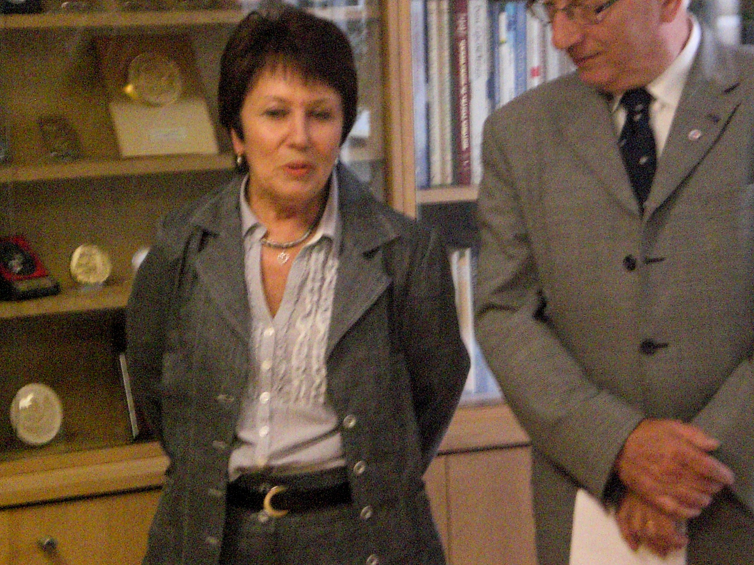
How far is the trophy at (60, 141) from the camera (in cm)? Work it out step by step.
Edge pixels: (59, 116), (59, 160)
Physical span ≈ 6.7 cm
Span in the image = 160 − 116 = 44 px
Focal length ≈ 2990 px
Depth = focal length × physical span / span in the image = 2990 × 6.7 / 44 = 455.3 cm
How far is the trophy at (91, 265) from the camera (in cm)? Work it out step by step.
Edge pixels: (69, 265), (112, 265)
Physical span ≈ 6.4 cm
Span in the image = 112 − 69 = 43 px
Depth = focal length × physical span / span in the image = 2990 × 6.4 / 43 = 445.0 cm
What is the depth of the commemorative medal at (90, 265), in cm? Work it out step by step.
Edge pixels: (69, 266), (112, 266)
Physical span ≈ 6.5 cm
Span in the image = 112 − 69 = 43 px
Depth = focal length × physical span / span in the image = 2990 × 6.5 / 43 = 452.0 cm
